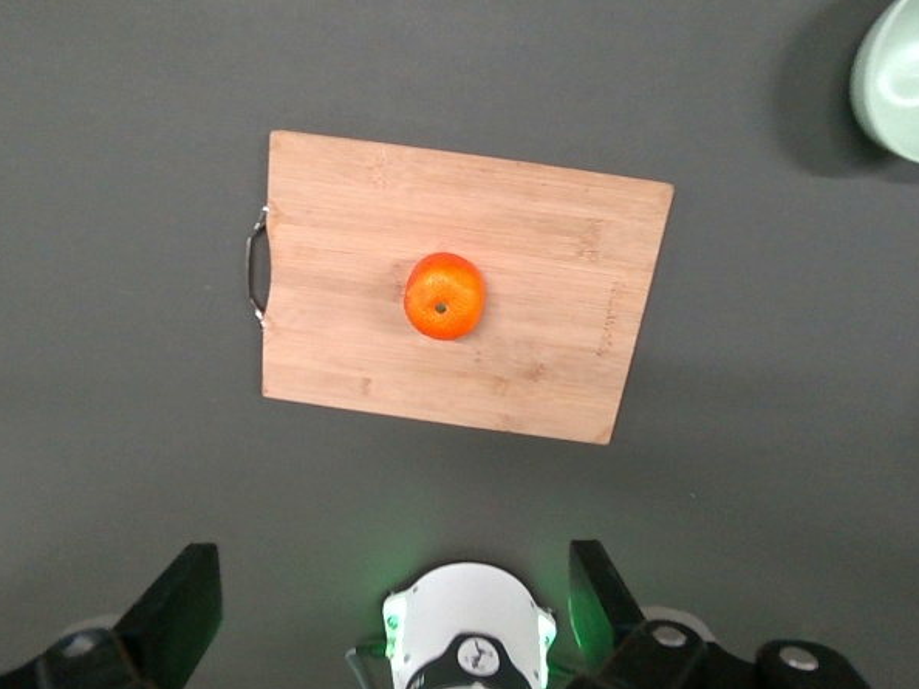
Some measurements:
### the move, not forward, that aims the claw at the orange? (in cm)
right by 1.8 and up by 7.9

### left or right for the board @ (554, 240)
right

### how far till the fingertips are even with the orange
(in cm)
30.8

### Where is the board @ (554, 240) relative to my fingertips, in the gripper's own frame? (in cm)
right by 10.9, up by 12.6 and forward by 34.7

